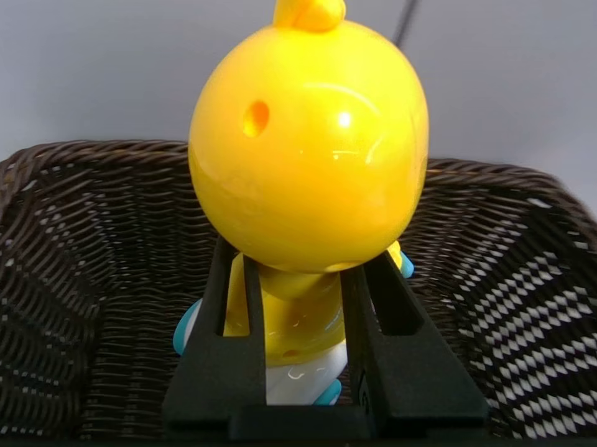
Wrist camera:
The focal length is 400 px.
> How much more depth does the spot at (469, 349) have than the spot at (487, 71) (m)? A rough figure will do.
roughly 0.07 m
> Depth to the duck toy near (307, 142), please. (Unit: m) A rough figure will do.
roughly 0.08 m
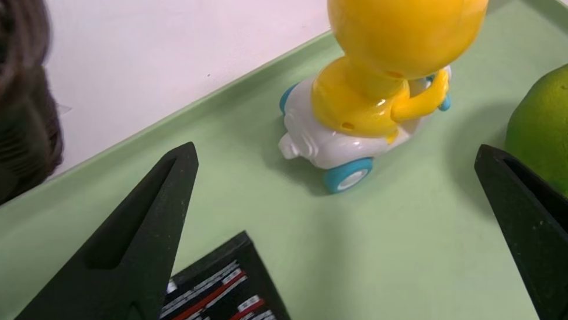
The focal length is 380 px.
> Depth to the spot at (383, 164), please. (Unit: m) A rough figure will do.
roughly 0.20 m
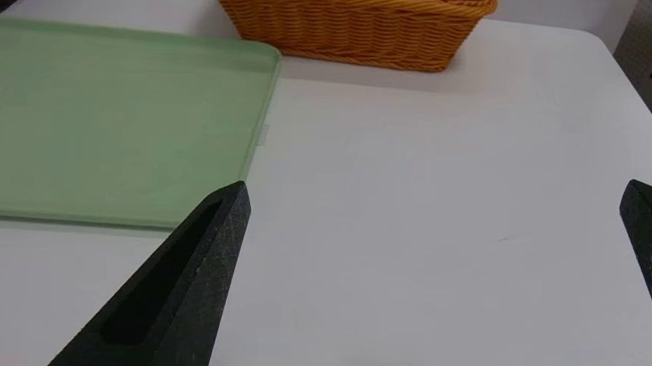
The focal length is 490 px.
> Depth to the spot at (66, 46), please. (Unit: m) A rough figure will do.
roughly 0.53 m
